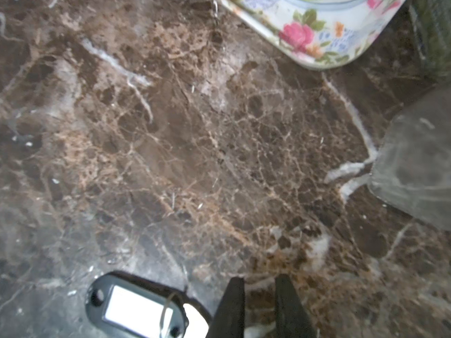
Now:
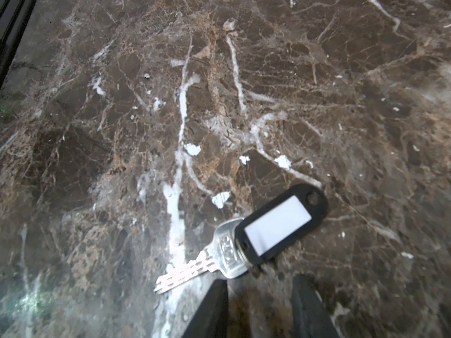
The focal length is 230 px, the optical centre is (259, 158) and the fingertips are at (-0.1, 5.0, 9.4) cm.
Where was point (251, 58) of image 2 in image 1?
out of view
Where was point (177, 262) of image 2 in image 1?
out of view
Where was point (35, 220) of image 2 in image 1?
out of view
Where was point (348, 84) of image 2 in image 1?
out of view
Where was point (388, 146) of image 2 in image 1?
[32, 193]
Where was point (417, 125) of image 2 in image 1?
[51, 153]
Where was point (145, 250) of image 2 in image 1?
out of view
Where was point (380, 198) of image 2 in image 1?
[39, 254]
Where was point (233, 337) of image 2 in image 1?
out of view
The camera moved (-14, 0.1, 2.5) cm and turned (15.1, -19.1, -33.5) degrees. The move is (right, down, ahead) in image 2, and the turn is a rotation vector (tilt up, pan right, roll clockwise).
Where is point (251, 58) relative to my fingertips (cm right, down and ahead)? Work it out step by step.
In image 1: out of view, so can't triangulate
Estimated depth ≈ 17.5 cm
Right of the camera ≈ -0.6 cm
Down from the camera ≈ -7.1 cm
From the fingertips = (right, down, depth) - fingertips = (-0.6, -7.1, 17.5) - (-0.1, 5.0, 9.4) = (-0.5, -12.1, 8.1) cm
Between the fingers? no
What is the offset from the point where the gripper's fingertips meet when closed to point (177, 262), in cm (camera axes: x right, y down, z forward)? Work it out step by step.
In image 1: out of view, so can't triangulate
Estimated depth ≈ 11.5 cm
Right of the camera ≈ -4.1 cm
Down from the camera ≈ 4.9 cm
From the fingertips = (right, down, depth) - fingertips = (-4.1, 4.9, 11.5) - (-0.1, 5.0, 9.4) = (-4.0, -0.1, 2.1) cm
Between the fingers? no
